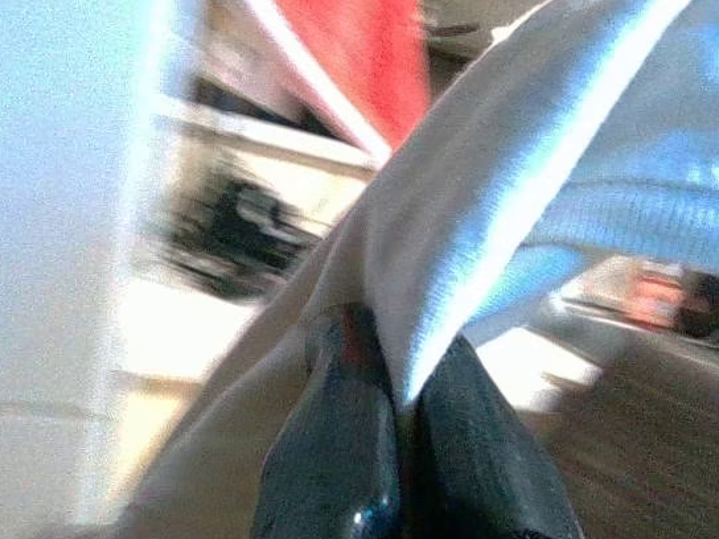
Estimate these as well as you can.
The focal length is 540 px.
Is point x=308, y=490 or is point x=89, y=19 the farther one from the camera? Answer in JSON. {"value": "point x=89, y=19"}
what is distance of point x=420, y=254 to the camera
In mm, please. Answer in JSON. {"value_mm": 73}
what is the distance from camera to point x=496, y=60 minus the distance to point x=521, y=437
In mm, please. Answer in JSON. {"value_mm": 23}
